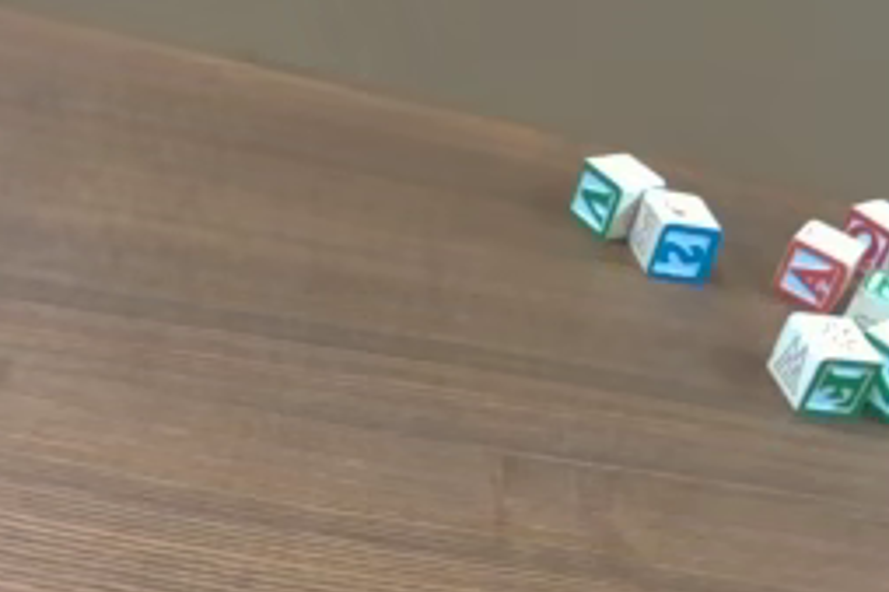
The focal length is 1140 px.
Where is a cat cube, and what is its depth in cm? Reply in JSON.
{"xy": [677, 229], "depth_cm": 51.4}
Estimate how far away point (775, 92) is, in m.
0.633
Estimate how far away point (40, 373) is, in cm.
36.0
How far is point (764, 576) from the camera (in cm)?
36.9
